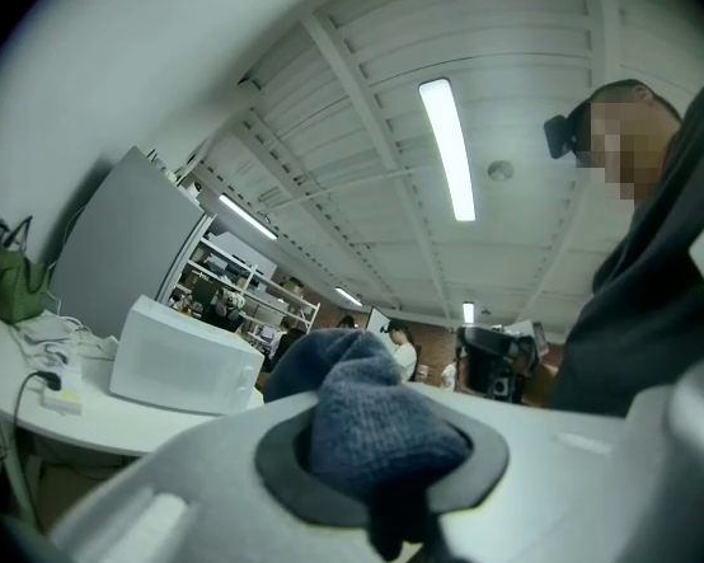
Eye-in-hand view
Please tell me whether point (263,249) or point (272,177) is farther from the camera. Point (263,249)
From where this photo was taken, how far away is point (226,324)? Approx. 206 cm
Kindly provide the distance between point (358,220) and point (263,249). Approx. 246 cm
